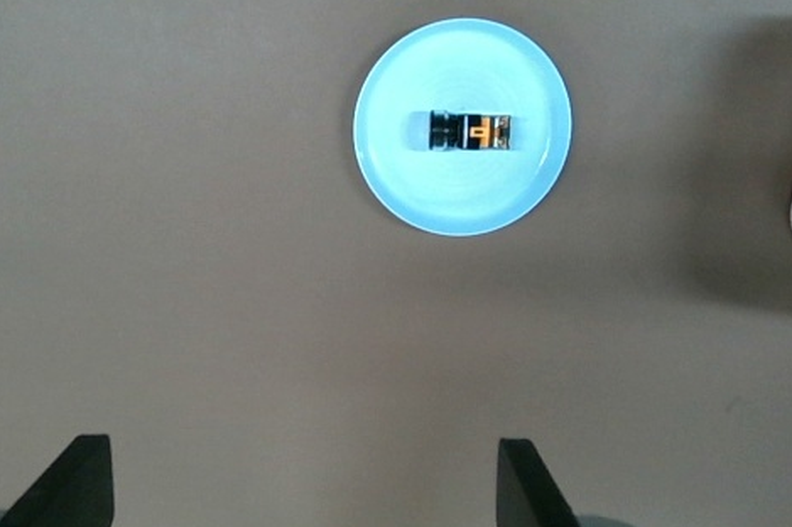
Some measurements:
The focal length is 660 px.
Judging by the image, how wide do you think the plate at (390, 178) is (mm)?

187 mm

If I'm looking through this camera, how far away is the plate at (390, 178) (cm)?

58.5 cm

